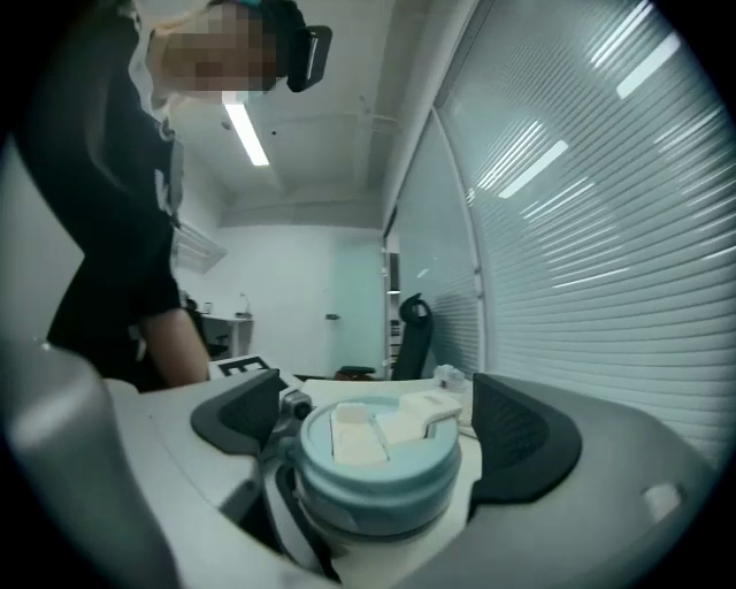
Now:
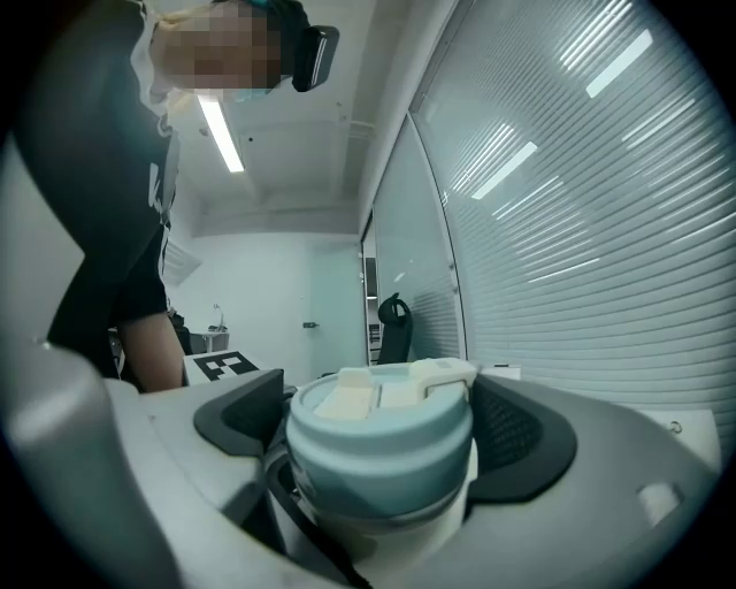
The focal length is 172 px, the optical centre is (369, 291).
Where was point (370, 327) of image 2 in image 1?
[392, 322]
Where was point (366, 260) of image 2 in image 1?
[389, 255]
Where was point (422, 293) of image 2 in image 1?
[445, 295]
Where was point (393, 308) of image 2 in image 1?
[415, 309]
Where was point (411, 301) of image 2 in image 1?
[433, 302]
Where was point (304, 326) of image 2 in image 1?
[326, 317]
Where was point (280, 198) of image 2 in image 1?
[304, 192]
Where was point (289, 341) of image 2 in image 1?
[311, 331]
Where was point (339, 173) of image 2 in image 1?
[363, 166]
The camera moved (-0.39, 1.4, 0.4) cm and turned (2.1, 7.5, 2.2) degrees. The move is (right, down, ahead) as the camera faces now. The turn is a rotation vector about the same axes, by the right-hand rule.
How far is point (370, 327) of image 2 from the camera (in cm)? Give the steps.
In image 1: (392, 322)
Lens distortion: small
Corrected for the turn = (392, 322) rotated by (-2.1, -7.5, -2.2) degrees = (371, 328)
Parallax in x = 371 - 370 = 1 px, too small to triangulate
Depth ≈ 256.7 cm
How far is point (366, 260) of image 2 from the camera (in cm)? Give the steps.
In image 1: (389, 255)
Lens distortion: small
Corrected for the turn = (389, 255) rotated by (-2.1, -7.5, -2.2) degrees = (365, 261)
Parallax in x = 365 - 366 = -1 px, too small to triangulate
Depth ≈ 271.3 cm
